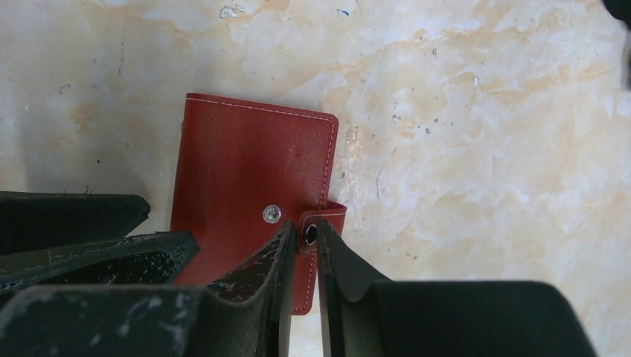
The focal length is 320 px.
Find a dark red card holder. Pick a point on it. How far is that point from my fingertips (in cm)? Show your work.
Where the fingertips would meet: pixel (307, 225), depth ~ 14.9 cm
Dark red card holder: pixel (257, 146), depth ~ 15.3 cm
Forward = object depth - fingertip depth = 15.3 - 14.9 = 0.4 cm
Right of the fingertips ~ -2.4 cm
Down from the fingertips ~ -3.6 cm
Total distance = sqrt(forward**2 + right**2 + down**2) = sqrt(0.4**2 + (-2.4)**2 + (-3.6)**2) = 4.3 cm
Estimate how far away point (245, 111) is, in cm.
15.1
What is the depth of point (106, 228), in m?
0.149
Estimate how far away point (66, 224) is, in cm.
13.5
